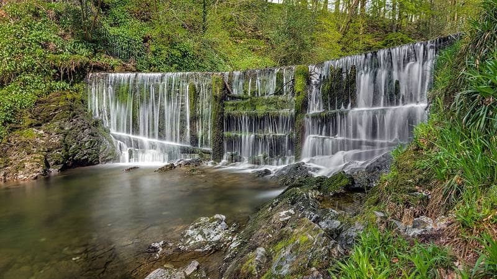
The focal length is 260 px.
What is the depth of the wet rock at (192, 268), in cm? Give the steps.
Edge pixels: (198, 261), (185, 274)
Physical size ≈ 23.8 cm
Size in the image = √((198 - 185)² + (274 - 261)²) = 18 px
Depth = focal length × physical size / size in the image = 260 × 23.8 / 18 = 343.8 cm
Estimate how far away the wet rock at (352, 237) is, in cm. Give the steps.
Edge pixels: (360, 222), (342, 250)
Physical size ≈ 36.1 cm
Size in the image = √((360 - 342)² + (250 - 222)²) = 33 px
Depth = focal length × physical size / size in the image = 260 × 36.1 / 33 = 284.4 cm
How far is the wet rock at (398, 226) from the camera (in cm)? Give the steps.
Edge pixels: (388, 219), (405, 231)
Physical size ≈ 22.1 cm
Size in the image = √((405 - 388)² + (231 - 219)²) = 21 px
Depth = focal length × physical size / size in the image = 260 × 22.1 / 21 = 273.6 cm
